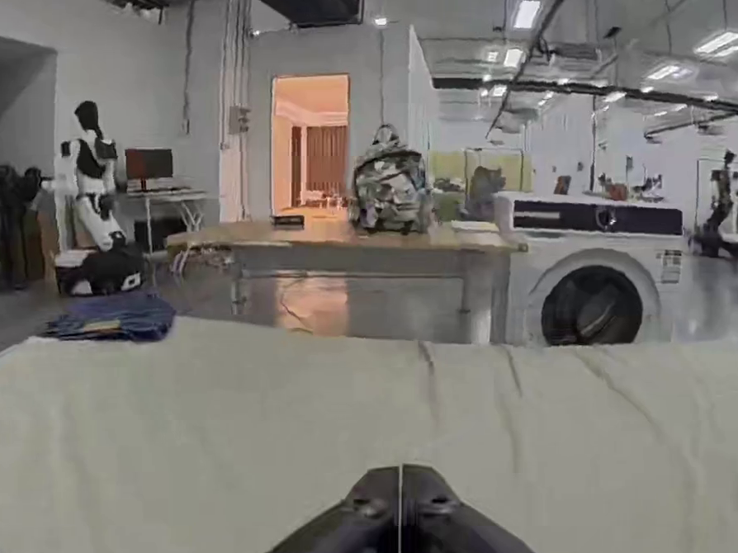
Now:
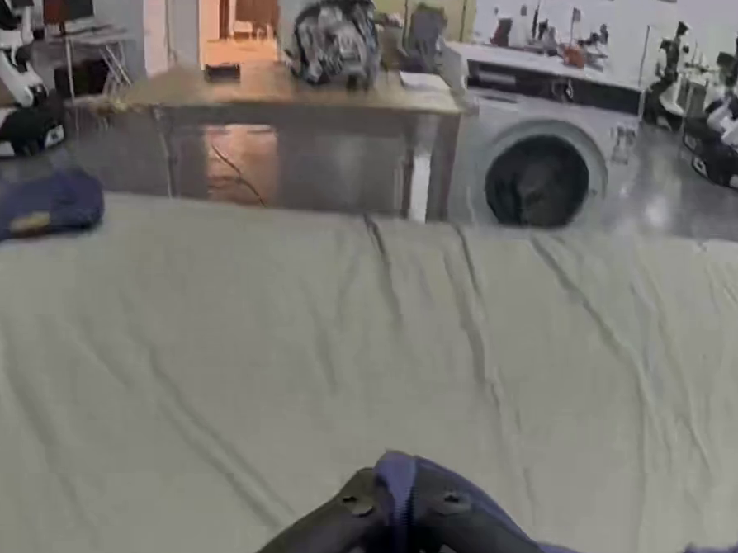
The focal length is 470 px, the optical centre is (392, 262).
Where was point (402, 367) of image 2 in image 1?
[439, 458]
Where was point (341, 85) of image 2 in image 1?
[396, 230]
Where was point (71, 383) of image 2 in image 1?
[118, 449]
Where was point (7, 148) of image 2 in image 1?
[85, 287]
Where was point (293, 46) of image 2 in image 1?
[352, 197]
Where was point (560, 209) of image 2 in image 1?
[616, 337]
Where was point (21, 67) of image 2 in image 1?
[104, 213]
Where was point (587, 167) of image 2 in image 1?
[639, 292]
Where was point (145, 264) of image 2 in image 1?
[204, 370]
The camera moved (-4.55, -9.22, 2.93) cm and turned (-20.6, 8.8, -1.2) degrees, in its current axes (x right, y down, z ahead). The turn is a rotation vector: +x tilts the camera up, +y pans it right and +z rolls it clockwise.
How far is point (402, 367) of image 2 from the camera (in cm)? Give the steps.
Same point in image 1: (439, 458)
Lens distortion: too large to triangulate
Depth by eye: about 54.9 cm
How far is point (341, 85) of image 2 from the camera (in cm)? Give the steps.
Same point in image 1: (396, 230)
Lens distortion: too large to triangulate
Depth by eye: about 123.3 cm
